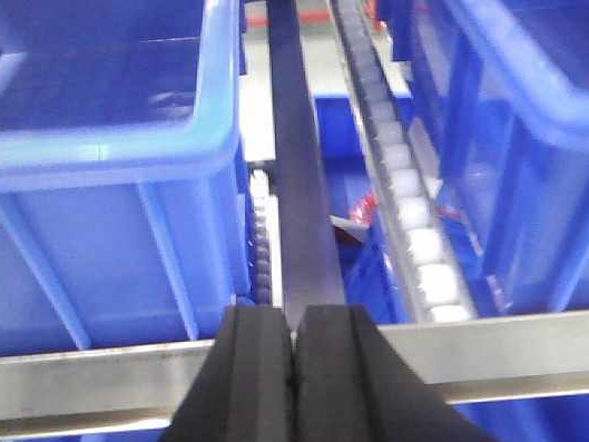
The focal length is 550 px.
Give the depth of the surface at [216, 3] relative to the camera. Tell me briefly.
Depth: 0.321 meters.
Give the depth of the white roller track located at [408, 203] relative to the camera. Tell me briefly.
Depth: 0.456 meters.
Give the depth of the surface at [12, 254] relative to the camera. Tell me briefly.
Depth: 0.276 meters.
Give the depth of the surface at [342, 131] relative to the camera. Tell me briefly.
Depth: 1.342 meters.
